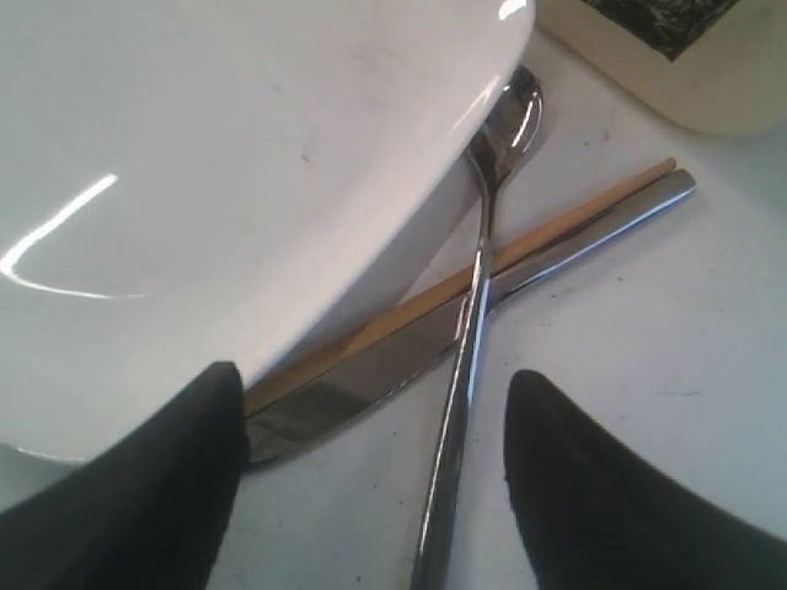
- forward distance from the jaw tips along the gripper's pointing direction to the chopstick: 5 cm.
- forward distance from the jaw tips along the gripper's pointing direction to the spoon: 12 cm.
- the chopstick left or right of hand: Left.
- Image-frame vertical shift to point the gripper at the spoon: Up.
- sideways alignment to the spoon: Right 4 cm.
